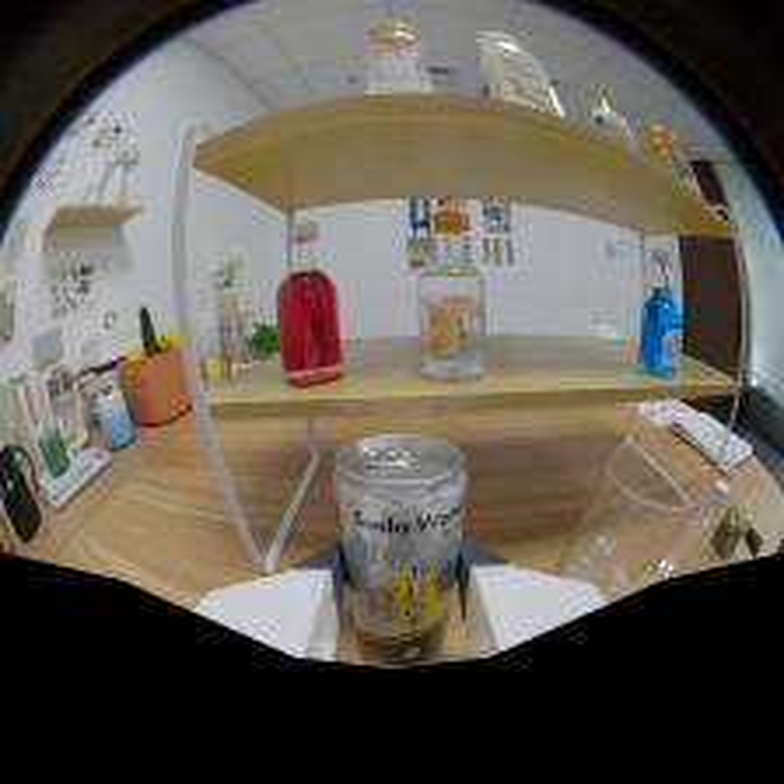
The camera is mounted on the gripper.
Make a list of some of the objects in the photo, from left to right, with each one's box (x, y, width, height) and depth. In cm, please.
- brown storage basket: [119, 350, 73, 74], 48.7 cm
- glass jar: [220, 315, 28, 45], 56.9 cm
- green potted plant: [248, 322, 32, 38], 125.9 cm
- red glass bottle: [276, 220, 67, 165], 16.2 cm
- clear glass bottle: [420, 217, 66, 165], 15.4 cm

